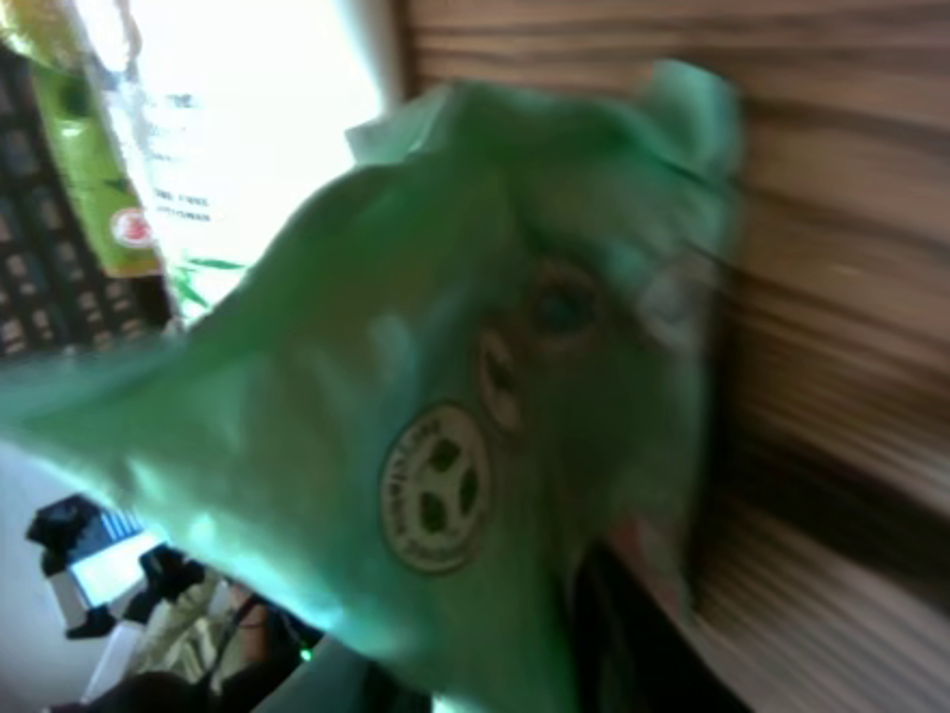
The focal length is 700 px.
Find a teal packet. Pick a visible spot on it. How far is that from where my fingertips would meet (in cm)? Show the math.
Where the fingertips would meet: at (506, 579), depth ≈ 9.5 cm
Teal packet: at (421, 412), depth ≈ 7.2 cm
Ahead = object depth - fingertip depth = 7.2 - 9.5 = -2.3 cm
Right of the fingertips ≈ -0.9 cm
Down from the fingertips ≈ -2.6 cm
Distance = sqrt(ahead^2 + right^2 + down^2) = sqrt((-2.3)^2 + (-0.9)^2 + (-2.6)^2) = 3.6 cm
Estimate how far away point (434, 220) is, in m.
0.08
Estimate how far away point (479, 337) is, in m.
0.08
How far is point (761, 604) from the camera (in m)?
0.10
